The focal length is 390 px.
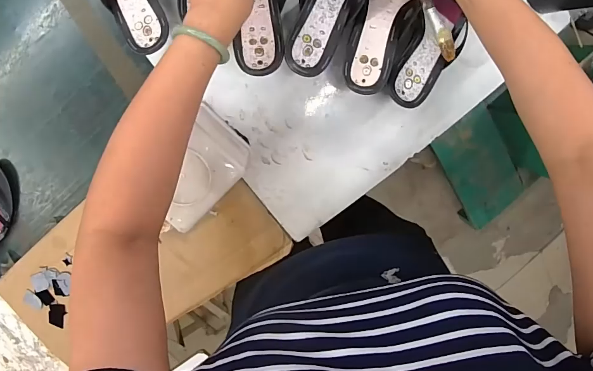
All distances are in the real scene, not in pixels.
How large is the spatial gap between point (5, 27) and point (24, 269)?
41.0 centimetres

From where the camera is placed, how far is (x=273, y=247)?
570 mm

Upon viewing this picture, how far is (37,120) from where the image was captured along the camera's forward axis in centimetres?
50.9

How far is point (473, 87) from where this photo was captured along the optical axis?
0.52 meters

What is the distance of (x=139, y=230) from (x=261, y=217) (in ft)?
0.87

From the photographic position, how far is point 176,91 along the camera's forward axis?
0.988 ft

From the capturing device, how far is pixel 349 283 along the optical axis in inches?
16.11

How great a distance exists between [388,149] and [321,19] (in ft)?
0.69

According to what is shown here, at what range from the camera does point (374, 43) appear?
44.5 cm

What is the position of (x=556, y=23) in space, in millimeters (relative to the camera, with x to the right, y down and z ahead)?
(458, -273, 522)

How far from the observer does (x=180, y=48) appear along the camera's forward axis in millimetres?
311

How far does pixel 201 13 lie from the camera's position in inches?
12.67

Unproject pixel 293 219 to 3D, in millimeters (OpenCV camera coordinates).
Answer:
(-4, 48, 550)

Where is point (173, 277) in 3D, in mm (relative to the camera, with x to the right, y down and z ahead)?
(-187, 143, 566)

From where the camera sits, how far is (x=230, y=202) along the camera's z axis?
53.6 cm
